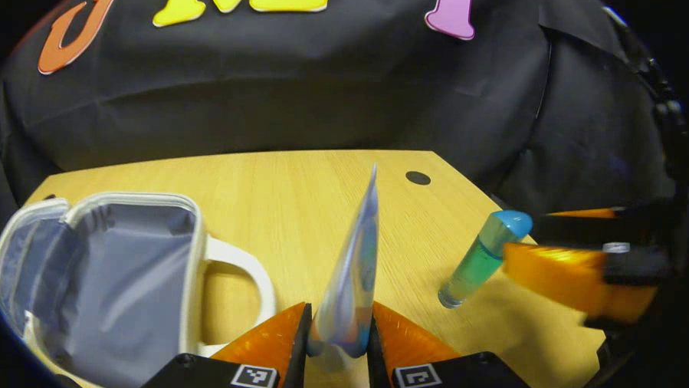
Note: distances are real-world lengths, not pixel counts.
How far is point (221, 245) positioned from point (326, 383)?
0.592 feet

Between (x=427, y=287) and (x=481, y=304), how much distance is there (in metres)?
0.079

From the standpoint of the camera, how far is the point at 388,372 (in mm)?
68

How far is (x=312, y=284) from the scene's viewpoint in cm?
23.4

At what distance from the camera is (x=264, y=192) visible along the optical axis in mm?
363

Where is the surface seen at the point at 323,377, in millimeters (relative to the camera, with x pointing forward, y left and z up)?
(152, 17, -179)

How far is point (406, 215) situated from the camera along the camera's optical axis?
14.01 inches

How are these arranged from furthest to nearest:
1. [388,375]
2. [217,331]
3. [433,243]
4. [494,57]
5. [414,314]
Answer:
[494,57] > [433,243] > [414,314] > [217,331] > [388,375]

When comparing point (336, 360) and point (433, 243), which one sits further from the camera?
point (433, 243)

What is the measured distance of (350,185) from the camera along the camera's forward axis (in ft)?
1.350

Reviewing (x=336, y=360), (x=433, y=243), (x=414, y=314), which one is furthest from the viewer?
(x=433, y=243)

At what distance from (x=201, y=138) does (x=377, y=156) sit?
1.238ft

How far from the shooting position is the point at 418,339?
93mm

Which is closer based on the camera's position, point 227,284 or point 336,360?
point 336,360

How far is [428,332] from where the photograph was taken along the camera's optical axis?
99 mm

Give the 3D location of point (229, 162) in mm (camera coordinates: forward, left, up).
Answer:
(430, 222, 70)

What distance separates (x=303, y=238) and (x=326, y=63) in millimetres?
358

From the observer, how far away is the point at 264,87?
39.6 centimetres

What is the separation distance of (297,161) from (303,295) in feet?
1.023

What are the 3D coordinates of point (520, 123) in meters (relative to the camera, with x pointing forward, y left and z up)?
(0.594, -0.556, 0.261)

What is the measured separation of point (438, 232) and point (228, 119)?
43.4 centimetres

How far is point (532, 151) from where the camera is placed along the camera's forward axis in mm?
590

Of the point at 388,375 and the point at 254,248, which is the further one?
the point at 254,248
